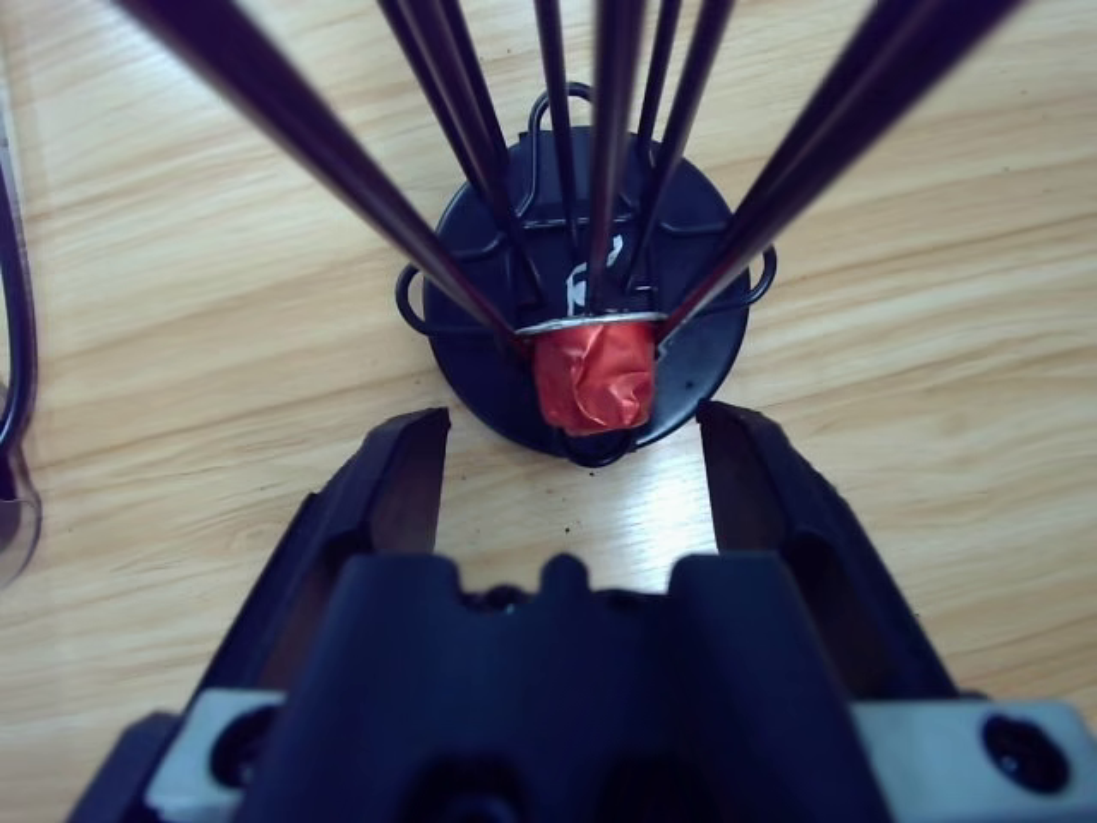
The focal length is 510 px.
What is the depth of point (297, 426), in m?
0.183
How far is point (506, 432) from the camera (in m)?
0.176
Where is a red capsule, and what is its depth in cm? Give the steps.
Pixel: (593, 378)
Opposite edges: (591, 319), (601, 433)
Span in pixels = sqrt((601 - 591)^2 + (433 - 319)^2) = 114 px
True span ≈ 2.8 cm
Distance from the camera = focal length * true span / span in pixels = 510 * 2.8 / 114 = 12.5 cm
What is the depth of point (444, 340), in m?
0.174
